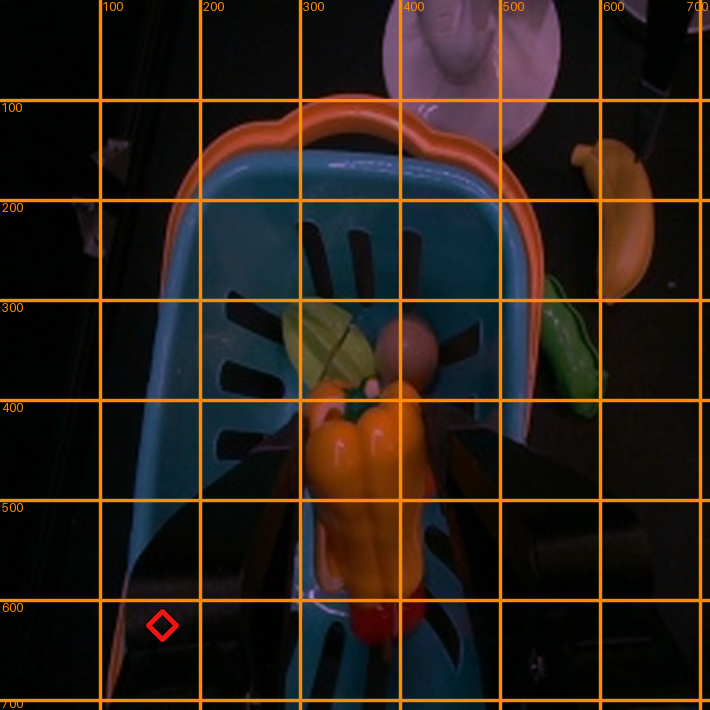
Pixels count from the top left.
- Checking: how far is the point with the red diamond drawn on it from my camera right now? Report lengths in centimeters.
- Looking through the camera, the point with the red diamond drawn on it is about 6.8 centimeters away.
